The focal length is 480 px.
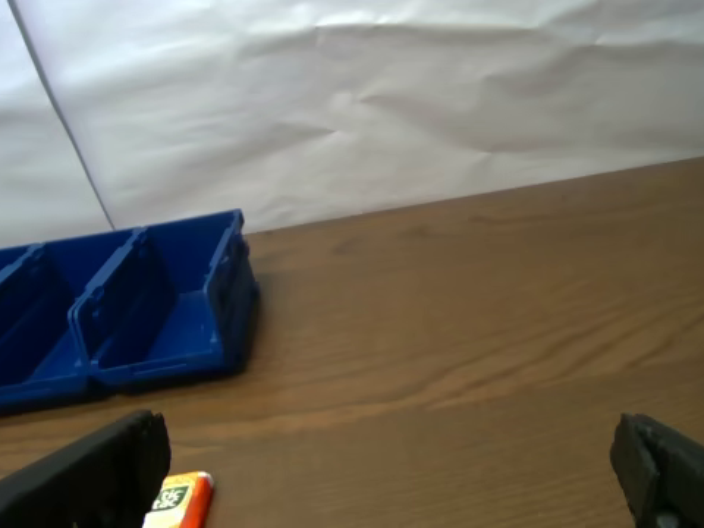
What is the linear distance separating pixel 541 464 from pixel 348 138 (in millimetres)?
409

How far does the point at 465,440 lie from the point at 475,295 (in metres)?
0.161

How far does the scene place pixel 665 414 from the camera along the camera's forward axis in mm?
278

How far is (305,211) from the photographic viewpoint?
0.603 metres

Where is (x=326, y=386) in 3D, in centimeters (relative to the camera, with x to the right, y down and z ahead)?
(-1.8, 9.1, 35.8)

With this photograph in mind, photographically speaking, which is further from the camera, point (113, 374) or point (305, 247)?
point (305, 247)

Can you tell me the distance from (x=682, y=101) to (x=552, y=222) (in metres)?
0.242

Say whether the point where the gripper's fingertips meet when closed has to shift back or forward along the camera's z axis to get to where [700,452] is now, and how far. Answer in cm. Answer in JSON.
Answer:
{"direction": "back", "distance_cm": 2.8}

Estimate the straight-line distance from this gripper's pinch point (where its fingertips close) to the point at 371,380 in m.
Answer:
0.261

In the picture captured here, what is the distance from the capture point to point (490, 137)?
1.853ft

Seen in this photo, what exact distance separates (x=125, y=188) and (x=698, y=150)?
71.7 centimetres

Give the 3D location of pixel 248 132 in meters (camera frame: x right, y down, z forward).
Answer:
(-0.115, -0.148, 0.556)

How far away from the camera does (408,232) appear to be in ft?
1.821

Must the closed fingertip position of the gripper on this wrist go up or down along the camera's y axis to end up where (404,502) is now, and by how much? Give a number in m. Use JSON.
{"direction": "down", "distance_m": 0.102}

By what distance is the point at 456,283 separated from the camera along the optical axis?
0.446 m

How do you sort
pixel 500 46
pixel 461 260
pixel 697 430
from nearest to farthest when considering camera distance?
pixel 697 430
pixel 461 260
pixel 500 46

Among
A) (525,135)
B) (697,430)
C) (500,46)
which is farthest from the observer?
(525,135)

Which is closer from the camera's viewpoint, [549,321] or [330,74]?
[549,321]

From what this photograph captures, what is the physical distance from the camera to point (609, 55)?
1.724 ft

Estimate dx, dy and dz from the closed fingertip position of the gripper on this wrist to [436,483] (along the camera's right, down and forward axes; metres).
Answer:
(0.039, 0.094, 0.172)

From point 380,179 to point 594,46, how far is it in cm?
28.6

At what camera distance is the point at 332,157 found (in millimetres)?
571

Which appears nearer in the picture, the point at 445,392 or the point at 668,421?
the point at 668,421

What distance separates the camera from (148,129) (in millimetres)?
552

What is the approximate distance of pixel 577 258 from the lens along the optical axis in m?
0.445

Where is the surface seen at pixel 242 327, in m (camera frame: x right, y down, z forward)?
(-0.090, 0.053, 0.410)

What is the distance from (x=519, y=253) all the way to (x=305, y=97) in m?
0.287
